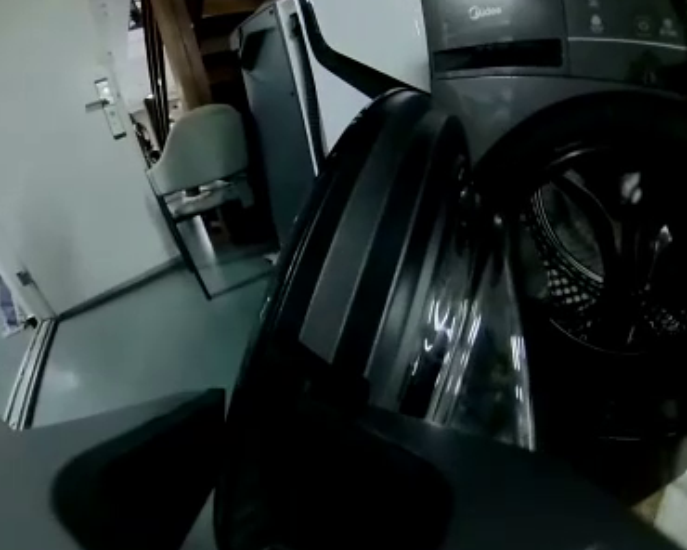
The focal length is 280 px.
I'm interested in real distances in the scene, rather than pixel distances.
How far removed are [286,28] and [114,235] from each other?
1.34 meters

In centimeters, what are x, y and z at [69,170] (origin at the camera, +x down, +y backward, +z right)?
(-52.7, -89.4, -131.7)

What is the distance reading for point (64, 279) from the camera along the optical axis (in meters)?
1.03

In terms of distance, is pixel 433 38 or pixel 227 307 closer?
pixel 433 38

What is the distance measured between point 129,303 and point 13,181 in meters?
0.90

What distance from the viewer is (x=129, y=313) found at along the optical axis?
3.686ft

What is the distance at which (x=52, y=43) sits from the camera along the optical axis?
1.961 feet

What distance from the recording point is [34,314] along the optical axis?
3.131 ft

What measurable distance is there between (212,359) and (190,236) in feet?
4.24

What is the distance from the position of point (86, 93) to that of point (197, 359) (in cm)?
140.6

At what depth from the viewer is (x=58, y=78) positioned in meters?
0.69

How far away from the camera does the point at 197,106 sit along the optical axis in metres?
1.20

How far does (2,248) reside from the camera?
2.439ft

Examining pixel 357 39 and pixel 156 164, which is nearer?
pixel 357 39

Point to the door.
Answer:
(362,314)

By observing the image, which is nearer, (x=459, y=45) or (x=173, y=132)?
(x=459, y=45)

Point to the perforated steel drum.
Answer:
(611, 257)

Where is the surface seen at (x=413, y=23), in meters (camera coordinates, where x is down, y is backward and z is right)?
(-0.545, -0.508, 0.191)

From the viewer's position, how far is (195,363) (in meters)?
0.87
